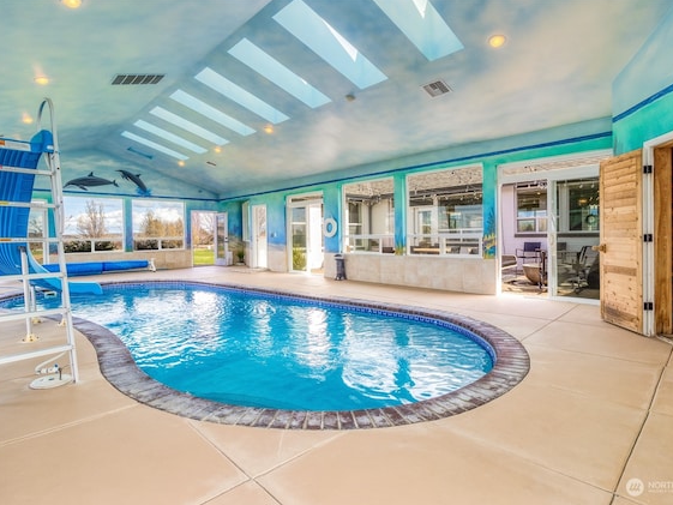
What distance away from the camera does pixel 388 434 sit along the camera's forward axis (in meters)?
2.04

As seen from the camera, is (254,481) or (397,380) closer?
(254,481)

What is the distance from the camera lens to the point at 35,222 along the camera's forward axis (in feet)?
35.4

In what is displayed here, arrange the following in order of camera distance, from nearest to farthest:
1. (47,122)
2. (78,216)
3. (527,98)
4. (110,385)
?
(110,385) → (527,98) → (47,122) → (78,216)

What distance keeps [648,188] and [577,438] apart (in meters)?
3.36

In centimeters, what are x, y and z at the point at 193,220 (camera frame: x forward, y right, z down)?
(1355, -524, -118)

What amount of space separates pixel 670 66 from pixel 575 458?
398cm

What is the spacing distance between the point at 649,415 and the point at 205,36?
6.27 m

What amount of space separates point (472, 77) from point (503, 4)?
4.08ft

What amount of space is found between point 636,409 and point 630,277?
248 cm

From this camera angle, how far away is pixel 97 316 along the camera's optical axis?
598cm

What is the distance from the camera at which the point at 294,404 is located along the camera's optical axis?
2.95 meters

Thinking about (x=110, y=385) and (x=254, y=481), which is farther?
(x=110, y=385)

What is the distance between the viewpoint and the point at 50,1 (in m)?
3.76

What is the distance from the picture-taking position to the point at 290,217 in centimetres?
1133

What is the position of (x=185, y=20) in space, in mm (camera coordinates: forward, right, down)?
(4706, -1925, -2943)

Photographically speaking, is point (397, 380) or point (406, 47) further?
point (406, 47)

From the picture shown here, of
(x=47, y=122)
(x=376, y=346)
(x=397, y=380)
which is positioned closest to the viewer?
(x=397, y=380)

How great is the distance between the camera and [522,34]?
4260 mm

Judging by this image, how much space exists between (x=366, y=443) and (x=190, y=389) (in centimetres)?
196

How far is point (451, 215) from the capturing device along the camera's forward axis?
33.8 ft

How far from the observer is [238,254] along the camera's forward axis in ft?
45.3

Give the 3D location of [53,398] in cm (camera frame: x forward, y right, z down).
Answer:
(255, -196, 101)
